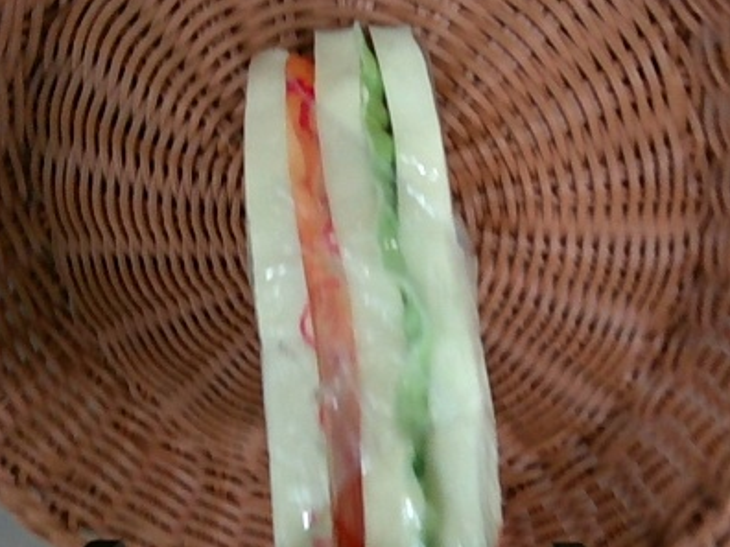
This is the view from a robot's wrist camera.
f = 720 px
1. How far back from the point at <430, 111> is the point at <531, 512> along the optical axis?
A) 4.0 centimeters
B) 6.7 centimeters
C) 2.4 centimeters
B
2. The point at <4, 98> from the point at <430, 111>, distance?
A) 2.1 centimeters
B) 7.5 centimeters
C) 4.0 centimeters
D) 14.3 centimeters
D
3. Distance of the point at <581, 472> relative to the point at <124, 487>?
A) 31.4 centimeters
B) 16.2 centimeters
B
4. Tell me the distance between the point at <225, 93> and the point at <531, 512>.
A) 17.1 centimeters
B) 8.7 centimeters
A
